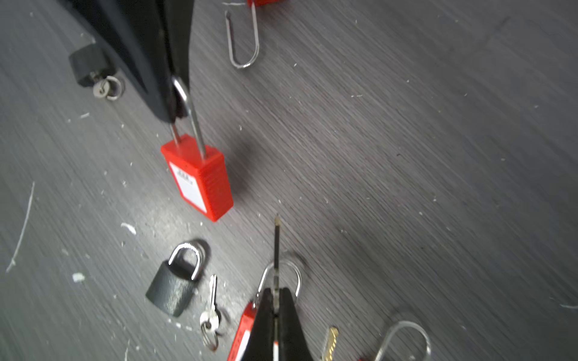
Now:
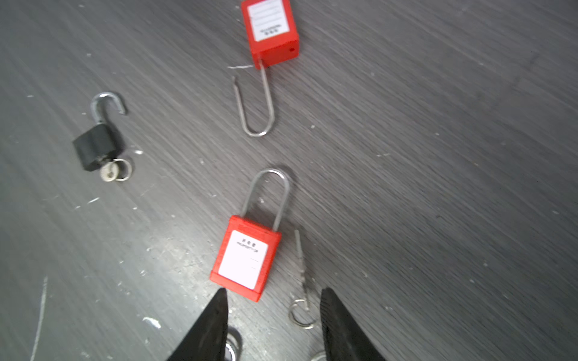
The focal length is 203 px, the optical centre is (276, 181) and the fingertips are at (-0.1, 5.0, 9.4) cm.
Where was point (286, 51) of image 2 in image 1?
out of view
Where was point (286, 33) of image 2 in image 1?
out of view
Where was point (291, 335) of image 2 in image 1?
[253, 248]
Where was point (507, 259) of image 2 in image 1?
[454, 196]
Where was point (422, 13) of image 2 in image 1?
out of view
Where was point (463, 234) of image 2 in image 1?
[418, 171]
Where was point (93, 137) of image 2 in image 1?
[88, 54]
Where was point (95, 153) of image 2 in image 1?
[89, 69]
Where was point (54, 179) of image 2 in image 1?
[48, 93]
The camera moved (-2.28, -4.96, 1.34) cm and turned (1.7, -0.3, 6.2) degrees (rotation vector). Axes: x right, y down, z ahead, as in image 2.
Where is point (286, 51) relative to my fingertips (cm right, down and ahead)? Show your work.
Same point in image 1: out of view, so can't triangulate
Depth by eye ≈ 16.6 cm
Right of the camera ≈ 0.8 cm
Down from the camera ≈ -10.0 cm
Offset = (right, down, depth) - fingertips = (0.8, -10.0, 16.6) - (-0.1, 5.0, 9.4) = (0.9, -15.0, 7.2) cm
Between the fingers? no
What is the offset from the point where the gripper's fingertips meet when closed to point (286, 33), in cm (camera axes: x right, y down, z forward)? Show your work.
Same point in image 1: out of view, so can't triangulate
Depth by eye ≈ 15.8 cm
Right of the camera ≈ 0.8 cm
Down from the camera ≈ -10.8 cm
Offset = (right, down, depth) - fingertips = (0.8, -10.8, 15.8) - (-0.1, 5.0, 9.4) = (0.9, -15.8, 6.4) cm
Between the fingers? no
